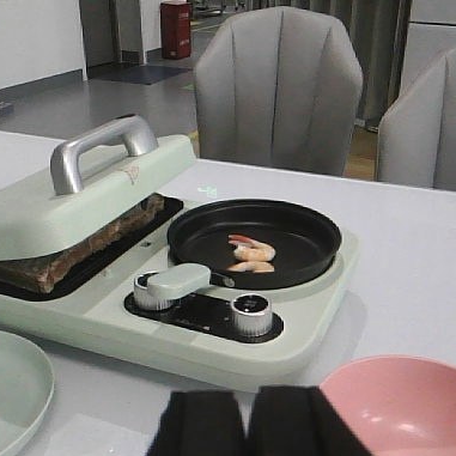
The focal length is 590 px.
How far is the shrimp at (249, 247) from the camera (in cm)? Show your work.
Actual size ≈ 3.9 cm
Edge pixels: (236, 247), (275, 249)
Size in pixels = √((275 - 236)² + (249 - 247)²) = 39 px
Distance from the camera = focal length · actual size / size in pixels = 590 · 3.9 / 39 = 59.0 cm
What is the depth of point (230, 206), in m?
0.615
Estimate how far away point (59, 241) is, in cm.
45.0
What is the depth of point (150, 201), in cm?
63.6
